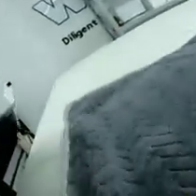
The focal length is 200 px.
* **pixel [140, 28] vs pixel [110, 144] depth delta:** 712 millimetres
* **pixel [107, 32] vs pixel [170, 85] depth delta:** 2345 millimetres
* **pixel [90, 49] vs pixel [81, 64] depth delta:** 1694 millimetres
* **pixel [179, 131] distance from viewpoint:** 169 millimetres
* **d(pixel [107, 32], pixel [81, 64]):** 1825 millimetres
* **pixel [179, 131] → pixel [140, 28] length:** 856 millimetres
